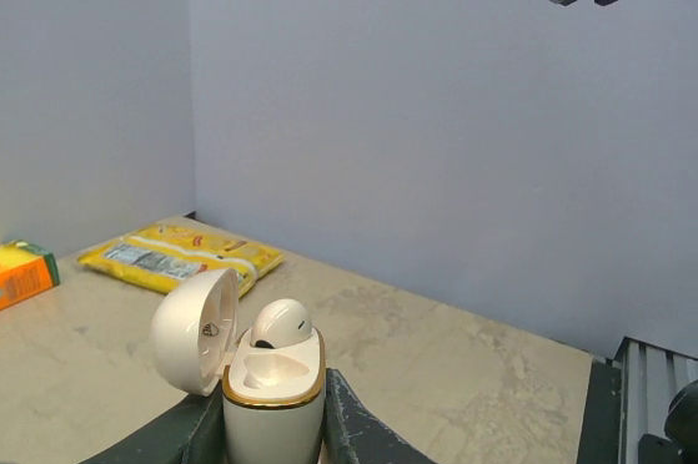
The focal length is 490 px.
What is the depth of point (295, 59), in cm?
70.6
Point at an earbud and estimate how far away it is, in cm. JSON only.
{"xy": [282, 324], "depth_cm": 12.4}
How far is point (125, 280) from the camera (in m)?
0.66
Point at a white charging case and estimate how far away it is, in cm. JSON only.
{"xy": [275, 387], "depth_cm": 10.4}
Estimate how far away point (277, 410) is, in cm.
9.9
